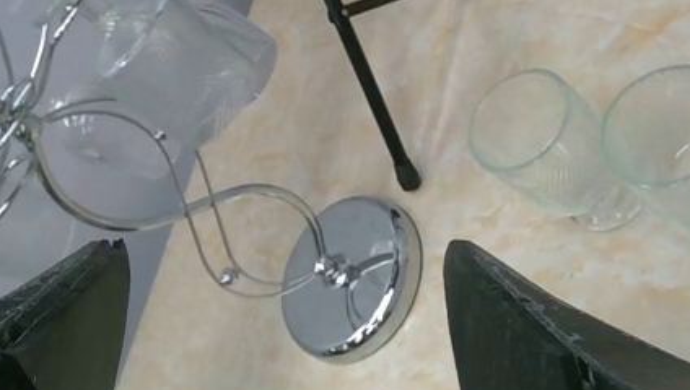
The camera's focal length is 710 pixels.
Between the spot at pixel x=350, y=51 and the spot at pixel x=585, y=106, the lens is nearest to the spot at pixel x=585, y=106.
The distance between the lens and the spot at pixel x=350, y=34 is 557 millimeters.
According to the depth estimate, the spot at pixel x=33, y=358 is 93 millimeters from the camera.
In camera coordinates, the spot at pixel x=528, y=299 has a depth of 109 millimeters.
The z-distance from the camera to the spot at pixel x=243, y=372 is 673 millimeters.
